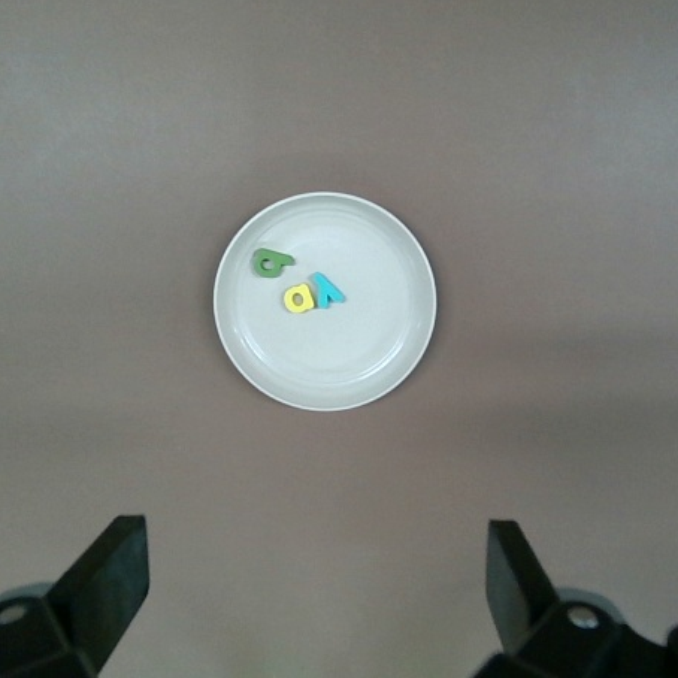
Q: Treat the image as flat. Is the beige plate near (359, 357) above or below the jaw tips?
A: Above
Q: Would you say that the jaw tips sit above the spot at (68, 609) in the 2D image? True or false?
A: True
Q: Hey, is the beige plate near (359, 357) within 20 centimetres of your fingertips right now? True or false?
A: False
